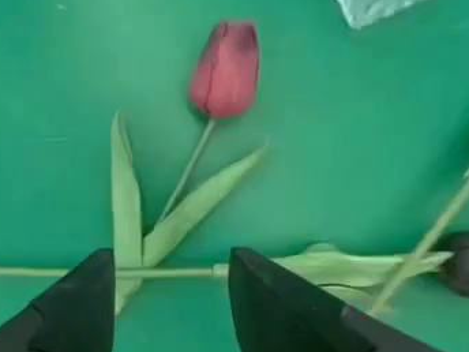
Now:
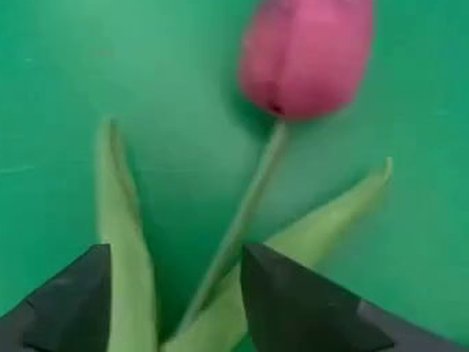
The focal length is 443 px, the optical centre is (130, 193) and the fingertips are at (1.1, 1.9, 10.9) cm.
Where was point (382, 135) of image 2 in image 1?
[265, 125]
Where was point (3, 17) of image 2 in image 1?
[55, 47]
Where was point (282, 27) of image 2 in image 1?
[210, 73]
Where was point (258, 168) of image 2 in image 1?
[199, 141]
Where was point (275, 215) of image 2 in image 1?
[207, 167]
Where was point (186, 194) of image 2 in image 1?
[158, 154]
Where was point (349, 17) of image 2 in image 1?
[242, 69]
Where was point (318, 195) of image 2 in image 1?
[230, 156]
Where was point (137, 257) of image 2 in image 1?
[131, 188]
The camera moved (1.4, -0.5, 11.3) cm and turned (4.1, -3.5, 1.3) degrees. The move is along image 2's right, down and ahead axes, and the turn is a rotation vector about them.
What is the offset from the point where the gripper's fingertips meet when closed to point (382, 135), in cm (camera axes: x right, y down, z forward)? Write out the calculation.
In image 1: (265, 125)
Lens distortion: small
Without the rotation = (265, 125) rotated by (-4.1, 3.5, -1.3) degrees = (293, 153)
Shift in x = 293 - 382 = -89 px
Pixels from centre = 293 - 130 = 163 px
Depth = (focal length · move right - pixels from centre · move ahead) / shift = (443 · 1.4 - 163 · 11.3) / (-89) = (620.2 - 1841.9) / (-89) = -1221.7 / (-89) = 13.7 cm
Right of the camera = (x - centre x) · depth / focal length = (382 - 130) · 13.7 / 443 = 7.8 cm
Down from the camera = (y - centre y) · depth / focal length = (135 - 193) · 13.7 / 443 = -1.8 cm
Offset = (right, down, depth) - fingertips = (7.8, -1.8, 13.7) - (1.1, 1.9, 10.9) = (6.7, -3.7, 2.8) cm
Between the fingers? no
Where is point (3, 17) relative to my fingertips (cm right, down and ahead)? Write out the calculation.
In image 1: (55, 47)
Lens distortion: small
Without the rotation = (55, 47) rotated by (-4.1, 3.5, -1.3) degrees = (81, 84)
Shift in x = 81 - 3 = 78 px
Pixels from centre = 81 - 130 = -49 px
Depth = (focal length · move right - pixels from centre · move ahead) / shift = (443 · 1.4 - (-49) · 11.3) / 78 = (620.2 - (-553.7)) / 78 = 1173.9 / 78 = 15.1 cm
Right of the camera = (x - centre x) · depth / focal length = (3 - 130) · 15.1 / 443 = -4.3 cm
Down from the camera = (y - centre y) · depth / focal length = (17 - 193) · 15.1 / 443 = -6.0 cm
Offset = (right, down, depth) - fingertips = (-4.3, -6.0, 15.1) - (1.1, 1.9, 10.9) = (-5.4, -7.9, 4.2) cm
Between the fingers? no
